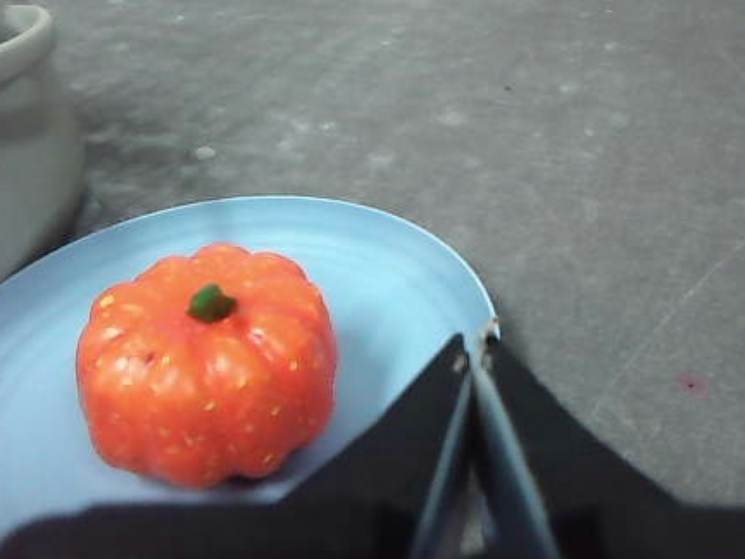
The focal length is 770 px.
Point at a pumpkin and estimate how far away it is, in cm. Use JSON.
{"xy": [206, 352], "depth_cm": 22.9}
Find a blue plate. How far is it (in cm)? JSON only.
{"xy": [2, 451], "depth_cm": 26.3}
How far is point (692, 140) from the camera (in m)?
0.455
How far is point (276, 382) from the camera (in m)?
0.232
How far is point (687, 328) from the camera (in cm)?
32.0
